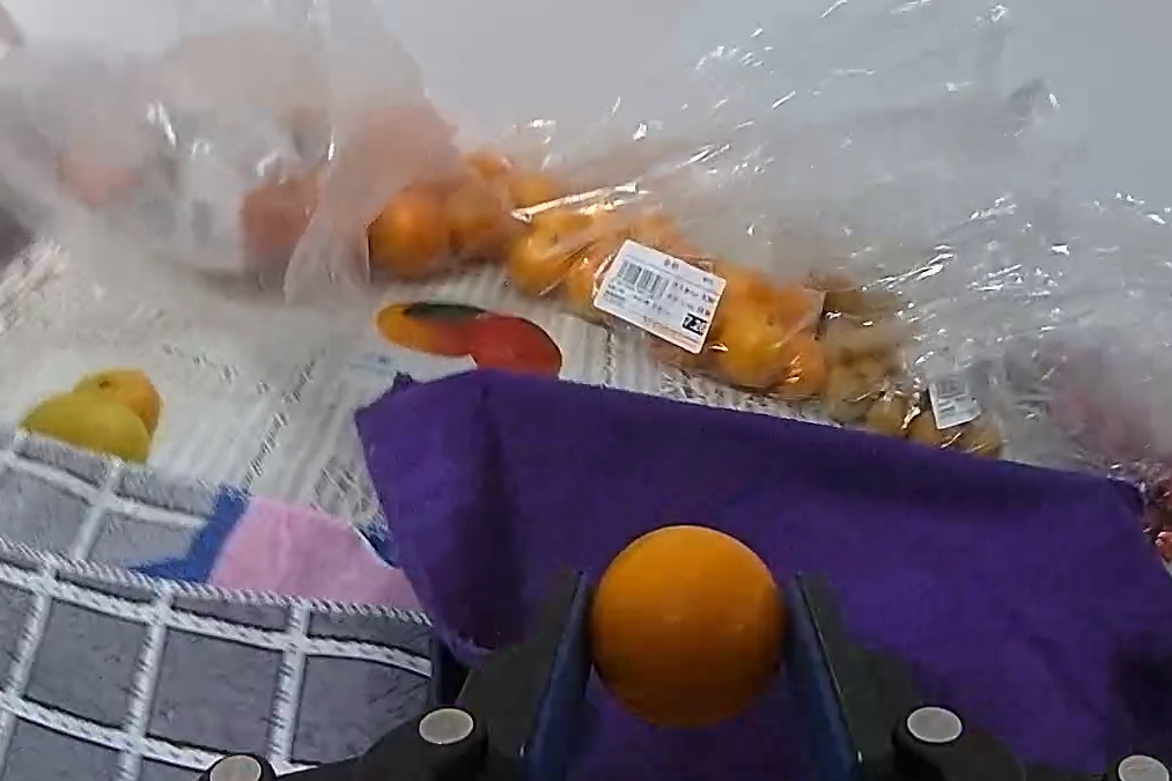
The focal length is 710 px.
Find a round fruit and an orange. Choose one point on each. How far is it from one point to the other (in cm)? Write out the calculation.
Round fruit: at (130, 387), depth ≈ 19.9 cm
Orange: at (688, 606), depth ≈ 10.5 cm
Gap across the image ≈ 20.6 cm
Depth gap = 19.9 - 10.5 = 9.4 cm
Straight-line distance = √(gap across the image² + depth gap²) = √(20.6² + 9.4²) = 22.6 cm
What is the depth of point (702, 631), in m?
0.10
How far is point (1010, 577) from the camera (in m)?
0.29
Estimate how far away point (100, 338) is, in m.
0.21
